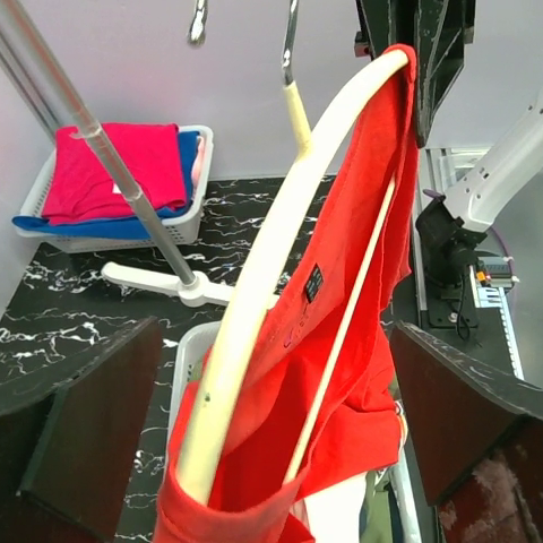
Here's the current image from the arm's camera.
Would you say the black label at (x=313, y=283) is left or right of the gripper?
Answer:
Hmm, right.
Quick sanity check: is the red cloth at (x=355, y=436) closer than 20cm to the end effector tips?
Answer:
no
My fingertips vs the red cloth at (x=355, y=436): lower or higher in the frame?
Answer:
In the frame, the fingertips appear higher than the red cloth at (x=355, y=436).
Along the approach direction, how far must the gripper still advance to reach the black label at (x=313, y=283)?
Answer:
About 0.054m.
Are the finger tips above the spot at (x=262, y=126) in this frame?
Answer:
No.
